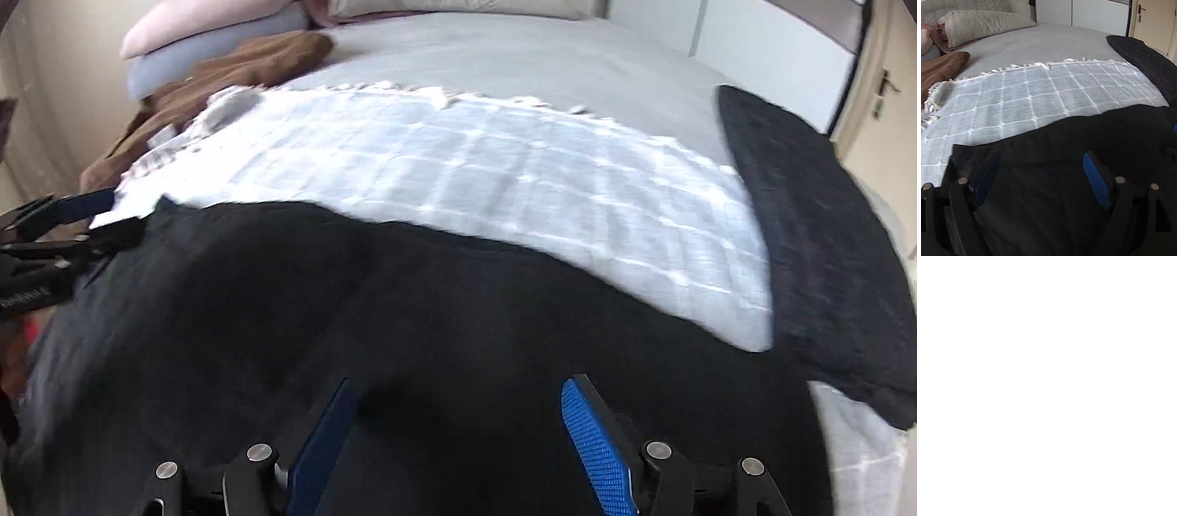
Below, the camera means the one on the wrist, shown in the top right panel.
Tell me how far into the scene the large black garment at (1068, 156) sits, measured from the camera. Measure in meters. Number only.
0.194
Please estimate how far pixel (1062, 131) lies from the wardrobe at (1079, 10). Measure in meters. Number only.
2.177
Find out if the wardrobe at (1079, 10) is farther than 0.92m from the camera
yes
